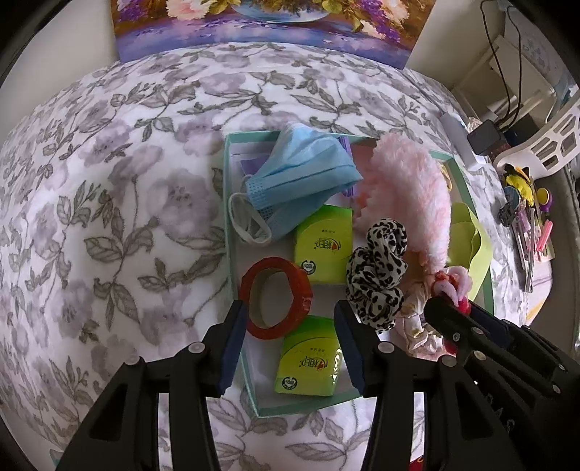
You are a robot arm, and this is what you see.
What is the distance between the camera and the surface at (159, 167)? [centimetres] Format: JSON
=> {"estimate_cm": 18.9}
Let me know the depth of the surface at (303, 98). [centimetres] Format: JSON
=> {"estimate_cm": 24.2}
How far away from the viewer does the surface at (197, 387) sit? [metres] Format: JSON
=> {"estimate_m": 0.059}
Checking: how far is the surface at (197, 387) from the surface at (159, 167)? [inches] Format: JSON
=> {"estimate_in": 8.3}
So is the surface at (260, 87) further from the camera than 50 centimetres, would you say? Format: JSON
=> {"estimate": false}
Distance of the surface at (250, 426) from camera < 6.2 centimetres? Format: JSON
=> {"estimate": false}
